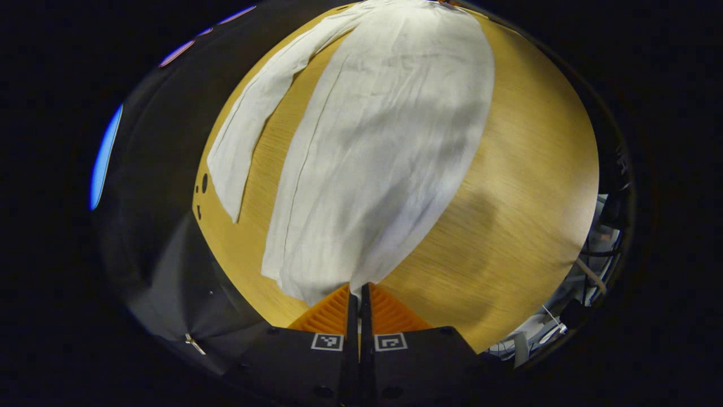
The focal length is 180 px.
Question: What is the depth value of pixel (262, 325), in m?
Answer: 0.428 m.

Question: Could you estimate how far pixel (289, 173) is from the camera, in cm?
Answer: 18.7 cm.

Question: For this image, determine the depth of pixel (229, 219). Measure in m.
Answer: 0.272 m.

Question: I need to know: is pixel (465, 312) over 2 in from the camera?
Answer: Yes.

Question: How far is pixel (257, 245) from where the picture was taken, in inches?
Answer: 9.0 in.

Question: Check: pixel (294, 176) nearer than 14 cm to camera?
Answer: No.

